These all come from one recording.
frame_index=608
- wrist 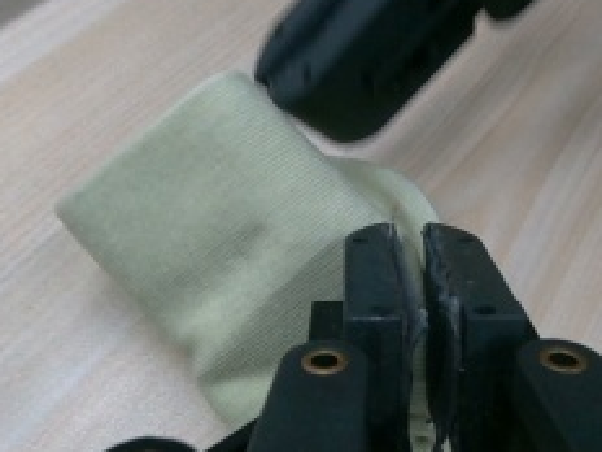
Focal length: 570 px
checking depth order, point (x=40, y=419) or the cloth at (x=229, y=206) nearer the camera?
cloth at (x=229, y=206)
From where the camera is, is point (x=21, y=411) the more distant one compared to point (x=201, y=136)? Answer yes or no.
yes
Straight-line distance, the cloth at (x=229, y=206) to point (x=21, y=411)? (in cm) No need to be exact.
7
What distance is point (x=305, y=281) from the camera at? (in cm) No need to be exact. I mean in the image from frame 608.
9
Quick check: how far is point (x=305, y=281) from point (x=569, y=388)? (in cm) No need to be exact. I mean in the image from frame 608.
5
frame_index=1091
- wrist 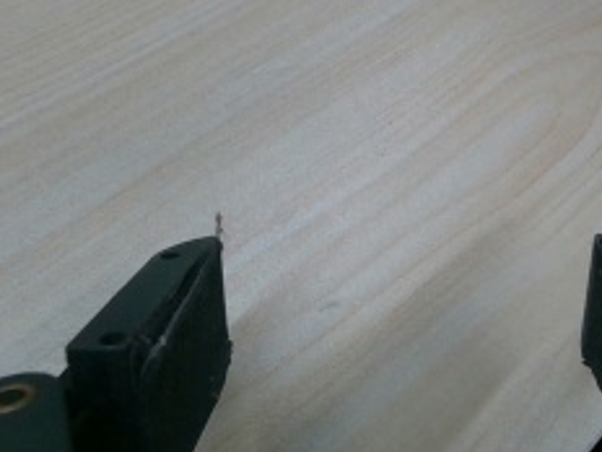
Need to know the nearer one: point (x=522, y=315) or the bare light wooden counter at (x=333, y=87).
point (x=522, y=315)
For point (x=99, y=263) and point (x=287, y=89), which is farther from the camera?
point (x=287, y=89)
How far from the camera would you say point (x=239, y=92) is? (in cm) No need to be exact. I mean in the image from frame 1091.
14
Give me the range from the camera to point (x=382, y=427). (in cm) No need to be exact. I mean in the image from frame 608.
7
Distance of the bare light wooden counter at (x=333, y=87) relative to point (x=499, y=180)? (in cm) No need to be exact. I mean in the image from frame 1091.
5
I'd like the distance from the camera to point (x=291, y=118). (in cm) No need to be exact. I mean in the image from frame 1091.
14
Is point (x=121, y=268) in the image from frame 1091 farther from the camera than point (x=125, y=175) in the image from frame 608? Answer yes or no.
yes
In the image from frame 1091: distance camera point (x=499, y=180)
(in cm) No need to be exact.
14
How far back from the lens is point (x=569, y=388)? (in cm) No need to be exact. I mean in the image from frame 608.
6
